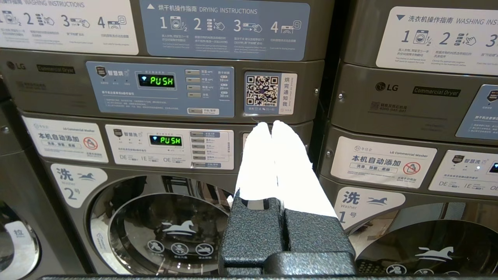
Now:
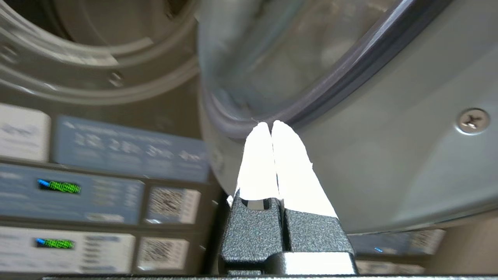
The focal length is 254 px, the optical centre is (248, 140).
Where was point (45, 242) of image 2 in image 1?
[159, 139]
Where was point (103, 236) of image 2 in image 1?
[205, 132]
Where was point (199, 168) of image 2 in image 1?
[295, 42]
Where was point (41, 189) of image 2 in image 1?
[142, 85]
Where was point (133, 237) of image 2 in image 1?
[232, 132]
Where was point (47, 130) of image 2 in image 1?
[132, 17]
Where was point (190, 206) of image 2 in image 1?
[287, 93]
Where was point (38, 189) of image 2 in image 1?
[140, 85]
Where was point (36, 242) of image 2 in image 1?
[152, 139]
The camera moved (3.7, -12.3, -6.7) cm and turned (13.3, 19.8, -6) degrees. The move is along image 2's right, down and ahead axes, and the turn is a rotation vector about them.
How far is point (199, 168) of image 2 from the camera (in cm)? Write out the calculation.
In image 1: (295, 42)
Lens distortion: small
With the camera's turn undone = (295, 42) rotated by (-13.3, -19.8, 6) degrees = (212, 107)
Parallax in y = 107 − 168 = -61 px
Pixels from centre = 107 − 140 = -33 px
Depth = (focal length × move down − pixels from centre × move ahead) / parallax = (254 × (-12.3) − (-33) × (-6.7)) / (-61) = (-3124.2 − 221.1) / (-61) = -3345.3 / (-61) = 54.8 cm
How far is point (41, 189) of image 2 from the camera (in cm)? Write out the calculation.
In image 1: (142, 85)
Lens distortion: small
With the camera's turn undone = (142, 85) rotated by (-13.3, -19.8, 6) degrees = (27, 121)
Parallax in y = 121 − 189 = -68 px
Pixels from centre = 121 − 140 = -19 px
Depth = (focal length × move down − pixels from centre × move ahead) / parallax = (254 × (-12.3) − (-19) × (-6.7)) / (-68) = (-3124.2 − 127.3) / (-68) = -3251.5 / (-68) = 47.8 cm
